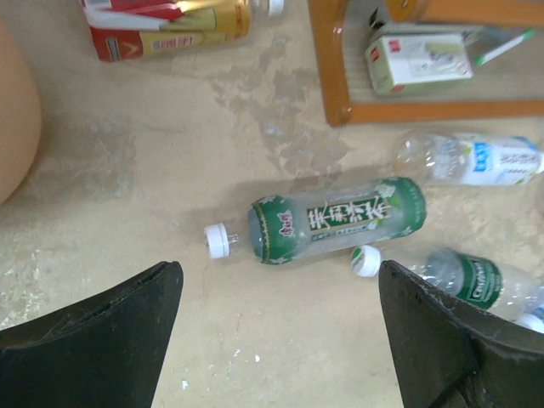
the surface at (242, 342)–the surface at (147, 183) distance:
7 in
lens-to-surface at (150, 104) distance:
14 in
the surface at (177, 252) observed depth:
14 in
